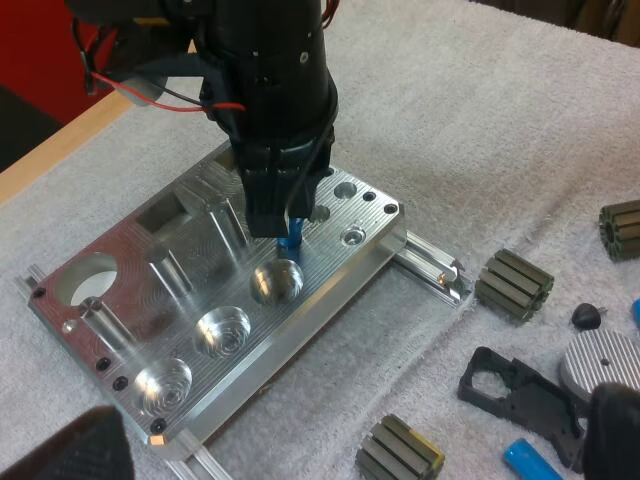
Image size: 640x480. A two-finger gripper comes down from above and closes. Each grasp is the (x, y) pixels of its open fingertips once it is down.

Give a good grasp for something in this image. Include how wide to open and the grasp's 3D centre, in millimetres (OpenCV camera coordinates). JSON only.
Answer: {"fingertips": [[198, 253], [259, 208]], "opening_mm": 55, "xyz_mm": [-75, -15, 445]}

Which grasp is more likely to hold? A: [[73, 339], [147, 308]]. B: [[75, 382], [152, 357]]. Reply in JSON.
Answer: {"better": "A", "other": "misses"}

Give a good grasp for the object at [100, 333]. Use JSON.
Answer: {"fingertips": [[88, 351], [135, 310]]}

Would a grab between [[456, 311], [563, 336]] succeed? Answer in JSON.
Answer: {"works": false, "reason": "slips"}

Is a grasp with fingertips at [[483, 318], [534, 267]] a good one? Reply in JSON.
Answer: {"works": true}

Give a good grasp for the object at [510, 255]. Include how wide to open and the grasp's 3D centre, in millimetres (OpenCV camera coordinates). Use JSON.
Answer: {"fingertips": [[466, 292], [559, 290]], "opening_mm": 64, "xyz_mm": [129, 29, 438]}

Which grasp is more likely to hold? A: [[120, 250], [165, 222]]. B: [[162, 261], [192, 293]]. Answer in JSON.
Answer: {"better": "B", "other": "misses"}

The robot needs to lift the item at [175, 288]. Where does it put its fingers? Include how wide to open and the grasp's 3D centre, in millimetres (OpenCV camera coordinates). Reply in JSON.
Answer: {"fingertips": [[151, 294], [198, 263]], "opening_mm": 38, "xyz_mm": [-110, 19, 426]}

